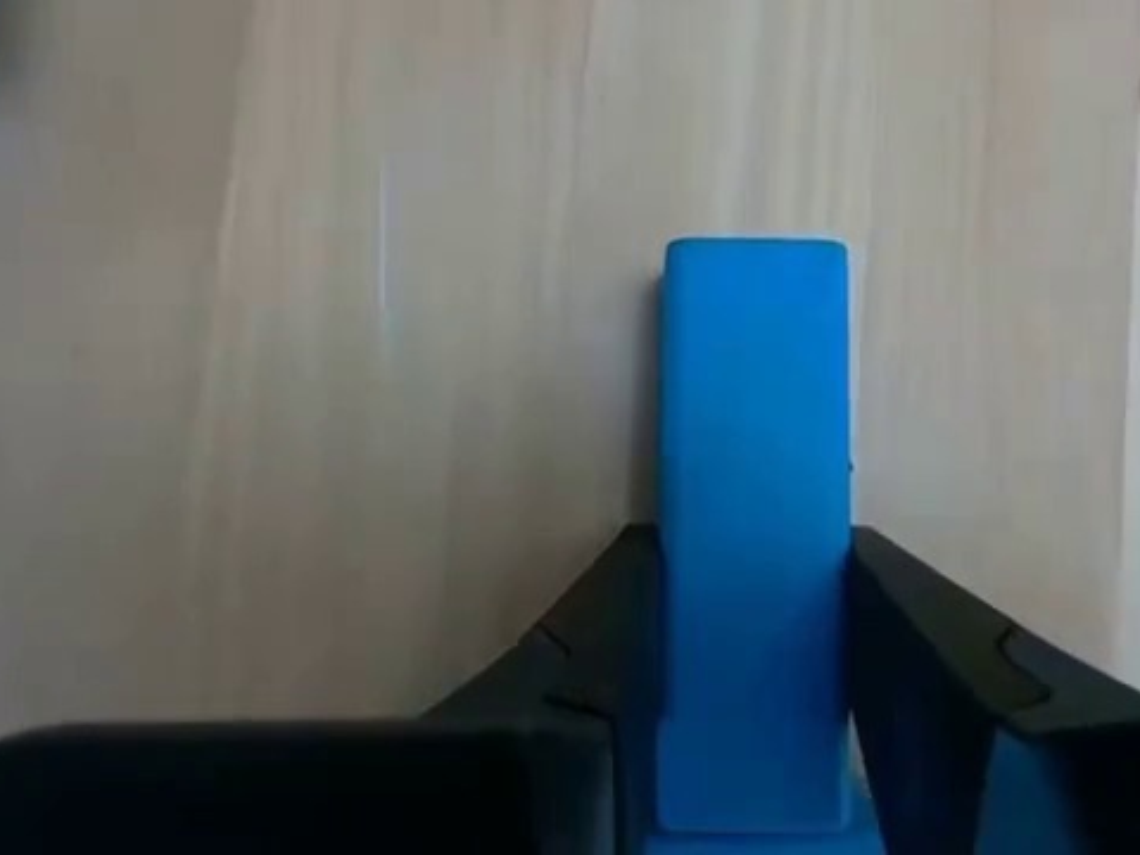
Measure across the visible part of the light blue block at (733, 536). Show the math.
Actual span ≈ 2.3 cm
Opposite edges: (663, 536), (849, 536)
Span in the image = 849 - 663 = 186 px
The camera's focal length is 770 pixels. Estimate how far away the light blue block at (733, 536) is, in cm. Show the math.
Depth = focal length · actual span / span in the image = 770 · 2.3 / 186 = 9.5 cm
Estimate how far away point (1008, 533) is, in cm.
11.5
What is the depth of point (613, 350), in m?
0.105
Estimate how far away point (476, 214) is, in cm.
10.2
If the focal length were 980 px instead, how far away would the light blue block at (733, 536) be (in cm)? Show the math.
Depth = focal length · actual span / span in the image = 980 · 2.3 / 186 = 12.1 cm
